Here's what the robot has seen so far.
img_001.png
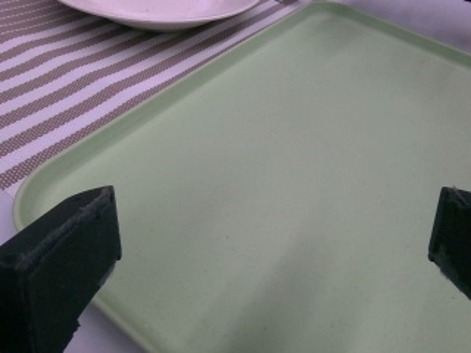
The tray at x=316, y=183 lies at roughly 0.201 m from the camera.
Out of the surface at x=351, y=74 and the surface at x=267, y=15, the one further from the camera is the surface at x=267, y=15.
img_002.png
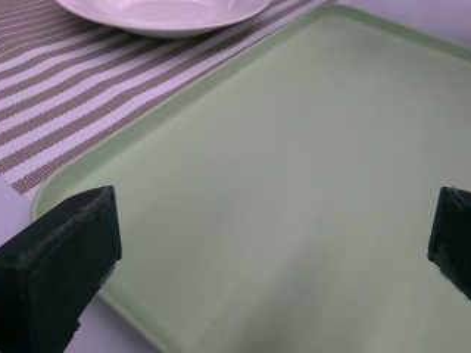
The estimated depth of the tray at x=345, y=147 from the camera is 0.224 m.
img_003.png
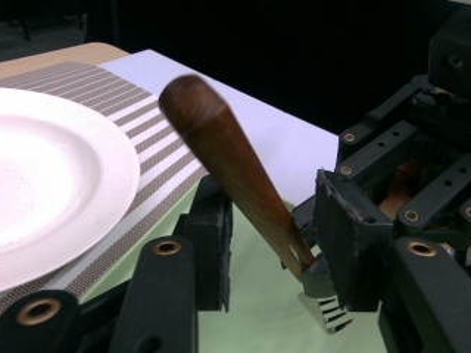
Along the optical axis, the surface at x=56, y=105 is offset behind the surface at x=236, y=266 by 0.049 m.
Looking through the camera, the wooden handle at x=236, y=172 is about 0.067 m away.
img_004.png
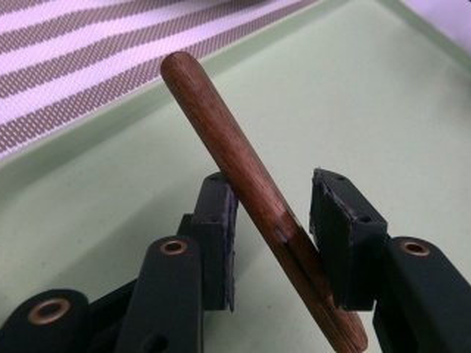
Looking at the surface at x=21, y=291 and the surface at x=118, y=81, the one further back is the surface at x=118, y=81.
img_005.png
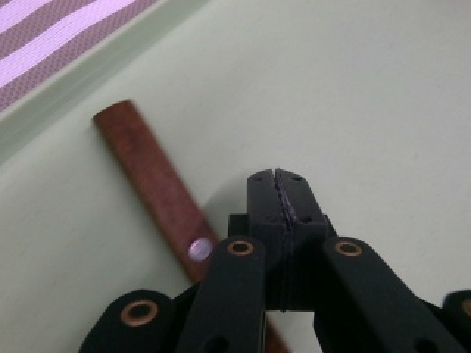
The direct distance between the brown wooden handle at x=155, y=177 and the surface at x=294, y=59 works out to 0.086 m.
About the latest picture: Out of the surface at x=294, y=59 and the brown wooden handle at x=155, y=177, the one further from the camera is the surface at x=294, y=59.
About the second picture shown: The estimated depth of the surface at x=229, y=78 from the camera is 0.265 m.
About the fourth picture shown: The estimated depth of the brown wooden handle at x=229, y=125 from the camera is 0.086 m.
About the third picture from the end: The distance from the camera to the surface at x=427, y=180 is 0.166 m.
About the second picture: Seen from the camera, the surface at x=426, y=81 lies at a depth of 0.288 m.
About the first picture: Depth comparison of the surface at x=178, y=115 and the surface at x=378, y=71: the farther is the surface at x=378, y=71.
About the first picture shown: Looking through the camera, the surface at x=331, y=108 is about 0.251 m away.
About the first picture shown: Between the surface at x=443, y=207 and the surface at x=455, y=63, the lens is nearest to the surface at x=443, y=207.
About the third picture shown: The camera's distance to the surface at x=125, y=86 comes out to 0.424 m.
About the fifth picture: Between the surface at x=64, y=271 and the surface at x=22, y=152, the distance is 0.045 m.
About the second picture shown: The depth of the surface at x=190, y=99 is 0.240 m.
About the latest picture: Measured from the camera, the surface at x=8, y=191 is 0.108 m away.
